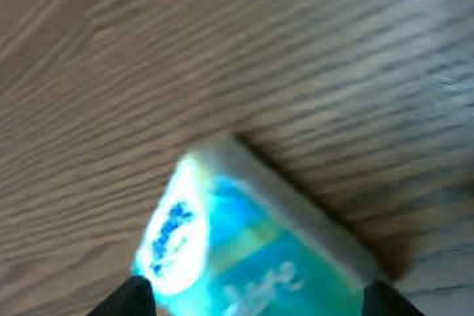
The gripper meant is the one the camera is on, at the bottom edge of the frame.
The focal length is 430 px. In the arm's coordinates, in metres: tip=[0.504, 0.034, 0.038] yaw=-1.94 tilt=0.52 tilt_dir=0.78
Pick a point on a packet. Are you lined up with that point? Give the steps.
Packet: at (245, 271)
Where the gripper would land: (297, 269)
Offset right in the image ≈ -0.013 m
Offset up in the image ≈ -0.002 m
Image right, in the arm's axes = (cos(yaw), sin(yaw)) = (cos(-1.94), sin(-1.94)) = (-0.361, -0.933)
Image up, in the arm's axes = (-sin(yaw), cos(yaw)) = (0.933, -0.361)
Move = offset right × image right + offset up × image up = -0.013 × (-0.361, -0.933) + (-0.002) × (0.933, -0.361) = (0.003, 0.013) m
Target = tip + move = (0.504, 0.034) + (0.003, 0.013) = (0.507, 0.047) m
Distance to move = √(0.003² + 0.013²) = 0.013 m
Lined up (within 0.02 m)? 0.013 < 0.02, so yes
